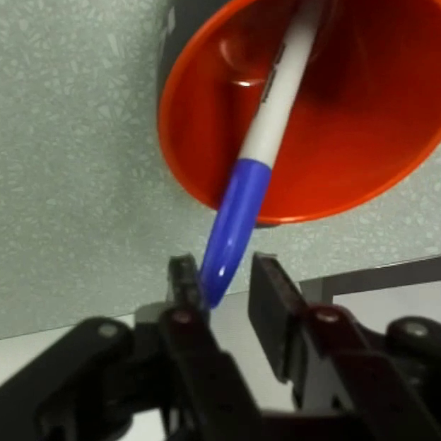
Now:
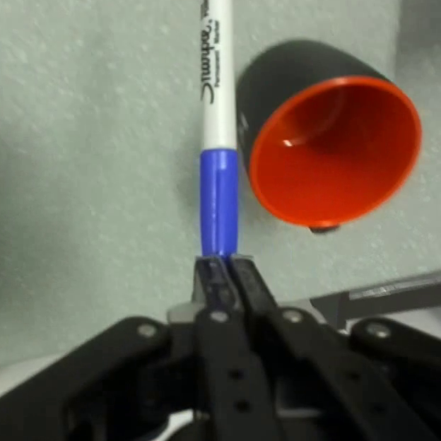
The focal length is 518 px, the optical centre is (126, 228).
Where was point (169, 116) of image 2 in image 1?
[48, 43]
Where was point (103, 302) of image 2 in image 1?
[11, 292]
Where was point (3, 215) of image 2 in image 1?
out of view
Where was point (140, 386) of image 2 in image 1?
on the gripper
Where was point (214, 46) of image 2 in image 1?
out of view
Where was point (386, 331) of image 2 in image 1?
on the gripper
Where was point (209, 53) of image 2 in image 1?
out of view
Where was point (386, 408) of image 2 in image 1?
on the gripper
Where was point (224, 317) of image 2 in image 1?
on the gripper
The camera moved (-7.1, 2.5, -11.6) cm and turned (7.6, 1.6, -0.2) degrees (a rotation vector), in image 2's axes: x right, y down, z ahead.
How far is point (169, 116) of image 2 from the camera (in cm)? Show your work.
Match in image 1: (48, 43)
Lens distortion: small
With the camera's turn undone = (48, 43) rotated by (-7.6, -1.6, 0.2) degrees = (37, 116)
Disparity in x = 37 - 169 = -132 px
Pixels from centre = 37 - 126 = -89 px
Depth = (focal length * move right - pixels from centre * move ahead) / disparity = (518 * (-7.1) - (-89) * (-11.6)) / (-132) = (-3677.8 - 1032.4) / (-132) = -4710.2 / (-132) = 35.7 cm
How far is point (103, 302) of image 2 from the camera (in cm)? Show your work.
Match in image 1: (11, 292)
Lens distortion: small
With the camera's turn undone = (11, 292) rotated by (-7.6, -1.6, 0.2) degrees = (-8, 364)
Disparity in x = -8 - 103 = -111 px
Pixels from centre = -8 - 126 = -134 px
Depth = (focal length * move right - pixels from centre * move ahead) / disparity = (518 * (-7.1) - (-134) * (-11.6)) / (-111) = (-3677.8 - 1554.4) / (-111) = -5232.2 / (-111) = 47.1 cm
